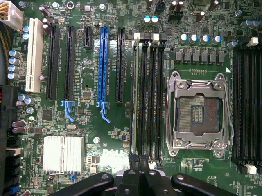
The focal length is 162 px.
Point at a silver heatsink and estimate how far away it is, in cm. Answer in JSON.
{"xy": [62, 154], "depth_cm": 18.5}
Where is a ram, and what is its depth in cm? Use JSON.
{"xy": [134, 102], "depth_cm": 18.9}
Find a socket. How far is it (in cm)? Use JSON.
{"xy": [199, 112], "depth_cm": 19.5}
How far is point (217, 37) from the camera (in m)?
0.19
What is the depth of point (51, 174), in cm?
18.5
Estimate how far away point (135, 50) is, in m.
0.20
